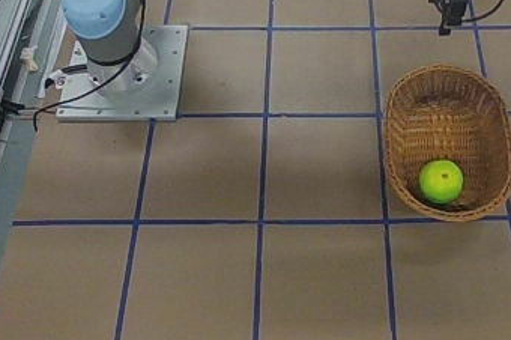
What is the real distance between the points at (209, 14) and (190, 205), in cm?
48.6
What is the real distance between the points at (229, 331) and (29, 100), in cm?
160.5
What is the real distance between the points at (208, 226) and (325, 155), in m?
0.271
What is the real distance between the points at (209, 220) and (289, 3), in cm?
57.5
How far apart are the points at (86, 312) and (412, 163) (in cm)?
66.2
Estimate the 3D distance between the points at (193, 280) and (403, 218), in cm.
40.8
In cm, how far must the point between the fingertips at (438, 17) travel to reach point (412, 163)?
28.8
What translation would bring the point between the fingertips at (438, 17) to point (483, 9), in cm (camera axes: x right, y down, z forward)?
16.0, -7.3, 24.7
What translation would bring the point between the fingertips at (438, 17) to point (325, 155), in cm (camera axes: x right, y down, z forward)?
-21.7, 26.9, 5.9
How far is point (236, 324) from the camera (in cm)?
96.9
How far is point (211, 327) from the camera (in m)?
0.969
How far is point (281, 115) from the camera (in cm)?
118.2
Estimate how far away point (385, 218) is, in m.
1.062
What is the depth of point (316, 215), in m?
1.068
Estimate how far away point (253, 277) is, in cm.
100.8
